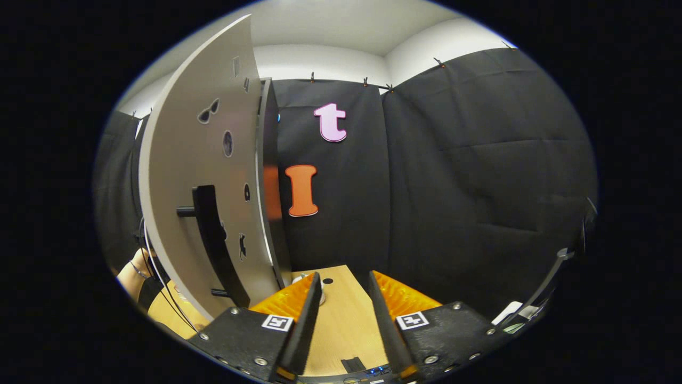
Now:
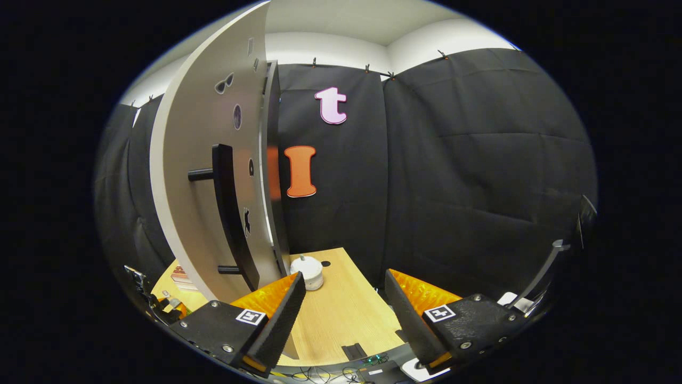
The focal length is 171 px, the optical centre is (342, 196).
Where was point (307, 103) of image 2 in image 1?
[306, 120]
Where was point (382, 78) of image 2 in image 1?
[381, 91]
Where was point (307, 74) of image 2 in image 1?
[305, 90]
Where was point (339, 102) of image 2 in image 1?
[338, 119]
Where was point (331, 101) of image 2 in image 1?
[330, 117]
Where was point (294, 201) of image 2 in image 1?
[296, 221]
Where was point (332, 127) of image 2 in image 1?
[332, 144]
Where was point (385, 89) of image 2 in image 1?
[384, 103]
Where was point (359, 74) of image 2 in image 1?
[358, 88]
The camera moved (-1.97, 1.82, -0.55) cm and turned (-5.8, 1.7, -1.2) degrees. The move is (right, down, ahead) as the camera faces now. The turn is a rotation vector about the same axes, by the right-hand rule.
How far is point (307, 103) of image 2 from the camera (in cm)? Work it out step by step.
In image 1: (306, 120)
Lens distortion: too large to triangulate
Estimated depth ≈ 88.5 cm
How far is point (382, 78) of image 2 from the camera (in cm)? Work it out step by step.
In image 1: (381, 91)
Lens distortion: too large to triangulate
Estimated depth ≈ 100.3 cm
